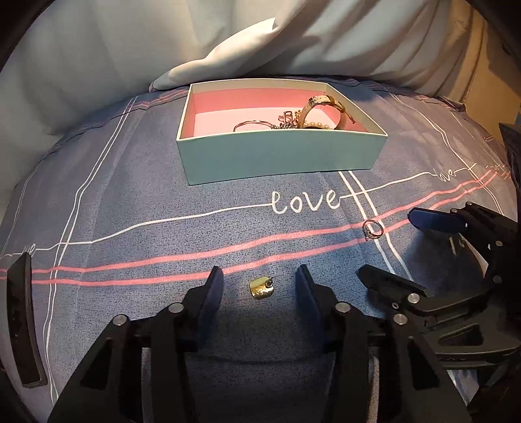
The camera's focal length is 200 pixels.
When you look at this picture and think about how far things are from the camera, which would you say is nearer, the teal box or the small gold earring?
small gold earring
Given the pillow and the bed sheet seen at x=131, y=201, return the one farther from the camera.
pillow
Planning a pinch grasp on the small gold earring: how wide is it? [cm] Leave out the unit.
1.4
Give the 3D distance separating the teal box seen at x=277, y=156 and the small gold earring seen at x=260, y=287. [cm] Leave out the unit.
10.7
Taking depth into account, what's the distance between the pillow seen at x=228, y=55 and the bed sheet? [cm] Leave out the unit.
25.9
